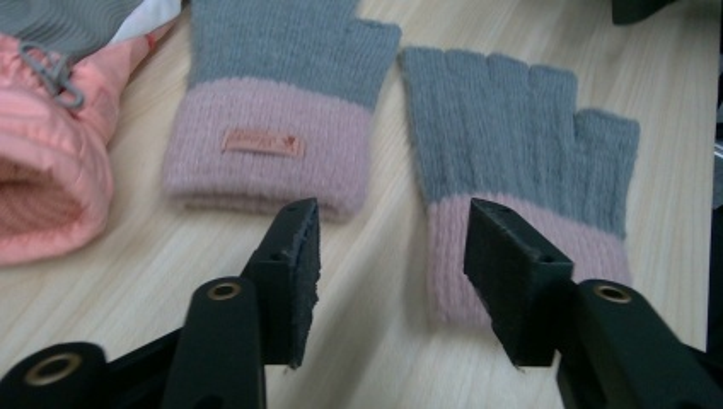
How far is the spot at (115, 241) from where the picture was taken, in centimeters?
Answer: 13.7 cm.
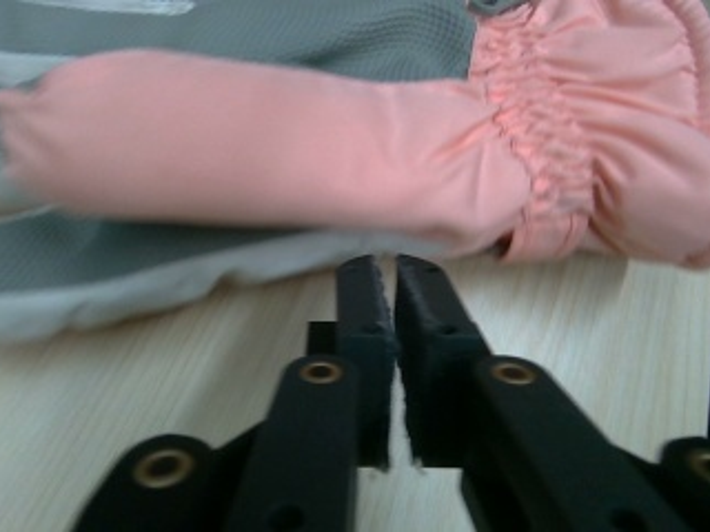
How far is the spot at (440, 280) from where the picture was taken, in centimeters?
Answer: 9.5 cm.
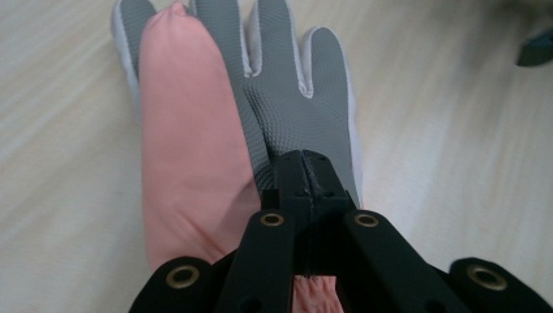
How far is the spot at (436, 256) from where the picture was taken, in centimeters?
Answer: 14.4 cm.
